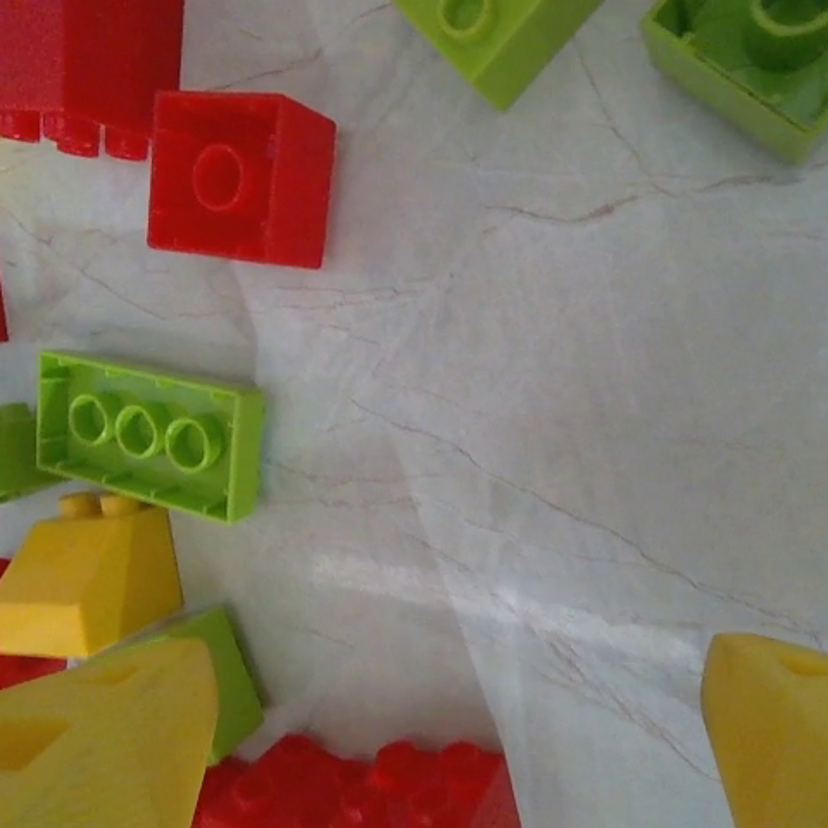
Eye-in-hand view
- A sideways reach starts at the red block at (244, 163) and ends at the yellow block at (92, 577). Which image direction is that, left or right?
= left
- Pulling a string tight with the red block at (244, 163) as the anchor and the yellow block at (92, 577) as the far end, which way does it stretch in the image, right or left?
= left
